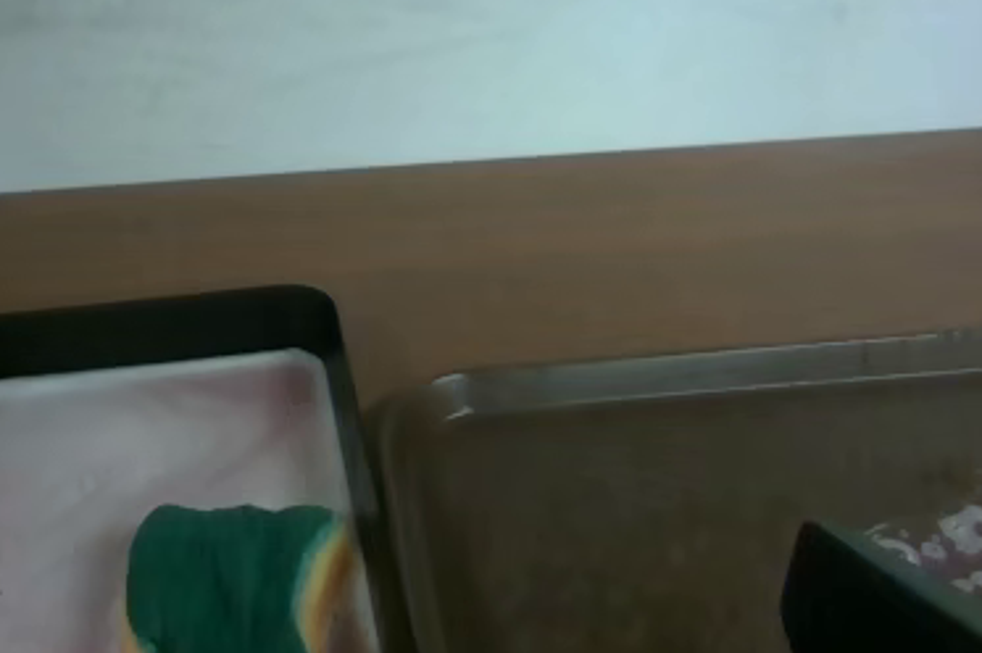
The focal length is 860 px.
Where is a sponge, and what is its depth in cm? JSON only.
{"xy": [238, 570], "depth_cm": 26.5}
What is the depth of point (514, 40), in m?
0.608
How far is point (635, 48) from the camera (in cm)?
61.9
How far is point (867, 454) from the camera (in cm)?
34.9
